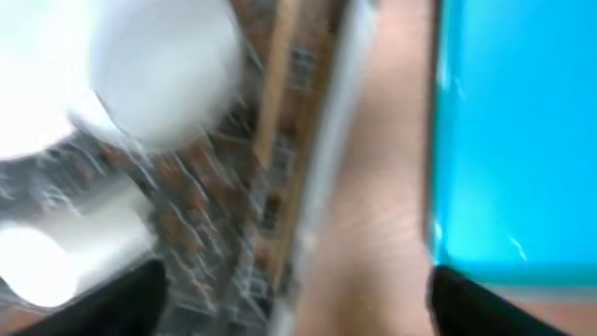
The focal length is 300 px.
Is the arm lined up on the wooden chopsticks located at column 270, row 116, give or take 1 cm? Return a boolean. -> False
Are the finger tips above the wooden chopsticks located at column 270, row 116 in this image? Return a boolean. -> False.
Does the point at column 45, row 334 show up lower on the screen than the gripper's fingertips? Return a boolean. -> True.
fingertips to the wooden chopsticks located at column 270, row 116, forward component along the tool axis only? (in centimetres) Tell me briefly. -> I'd say 18.0 cm.
